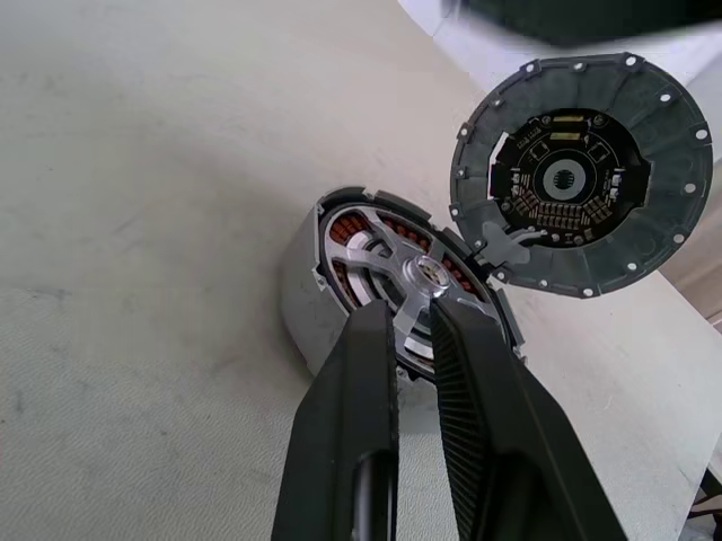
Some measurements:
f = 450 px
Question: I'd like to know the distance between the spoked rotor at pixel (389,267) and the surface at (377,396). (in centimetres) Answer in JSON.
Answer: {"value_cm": 10.6}

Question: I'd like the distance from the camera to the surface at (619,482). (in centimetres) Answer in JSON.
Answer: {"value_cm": 23.2}

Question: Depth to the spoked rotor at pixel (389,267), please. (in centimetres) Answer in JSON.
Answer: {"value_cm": 16.9}

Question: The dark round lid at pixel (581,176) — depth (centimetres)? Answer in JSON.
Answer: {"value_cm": 17.2}

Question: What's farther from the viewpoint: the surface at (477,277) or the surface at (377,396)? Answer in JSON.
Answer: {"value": "surface at (477,277)"}

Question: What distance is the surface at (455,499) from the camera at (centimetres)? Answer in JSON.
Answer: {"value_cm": 7.4}

